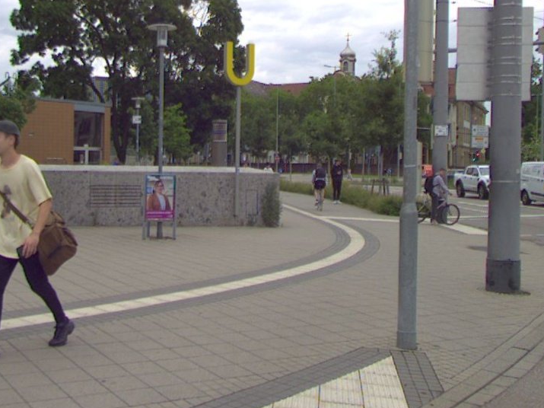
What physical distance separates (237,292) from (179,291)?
667mm

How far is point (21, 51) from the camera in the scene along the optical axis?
6223 centimetres

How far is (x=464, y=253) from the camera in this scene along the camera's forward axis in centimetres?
1490

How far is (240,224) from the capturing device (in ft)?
61.9

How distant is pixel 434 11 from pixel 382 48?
27322 millimetres

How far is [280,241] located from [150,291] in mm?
6340

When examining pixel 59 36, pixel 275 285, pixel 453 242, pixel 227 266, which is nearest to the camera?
pixel 275 285

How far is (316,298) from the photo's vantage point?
8.87 meters

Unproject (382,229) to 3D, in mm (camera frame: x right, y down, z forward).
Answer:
(2730, 619, 19650)

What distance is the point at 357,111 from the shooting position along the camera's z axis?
33.7 metres

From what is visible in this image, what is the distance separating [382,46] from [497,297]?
997 inches

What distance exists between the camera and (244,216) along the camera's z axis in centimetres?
1890

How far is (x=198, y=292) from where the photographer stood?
8.79m

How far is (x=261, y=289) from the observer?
362 inches

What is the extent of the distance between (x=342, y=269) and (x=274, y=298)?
2.87 metres

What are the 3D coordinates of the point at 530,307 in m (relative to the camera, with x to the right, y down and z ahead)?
(2.96, 1.15, 9.25)

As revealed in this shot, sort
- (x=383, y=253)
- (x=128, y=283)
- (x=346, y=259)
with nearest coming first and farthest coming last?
(x=128, y=283), (x=346, y=259), (x=383, y=253)

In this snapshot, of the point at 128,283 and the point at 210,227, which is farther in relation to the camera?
the point at 210,227

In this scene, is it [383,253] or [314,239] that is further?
[314,239]

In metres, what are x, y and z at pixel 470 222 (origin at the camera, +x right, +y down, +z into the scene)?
(6.42, 0.56, 25.80)

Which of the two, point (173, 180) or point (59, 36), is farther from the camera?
point (59, 36)

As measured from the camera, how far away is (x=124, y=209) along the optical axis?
57.4ft

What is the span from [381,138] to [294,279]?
78.5ft
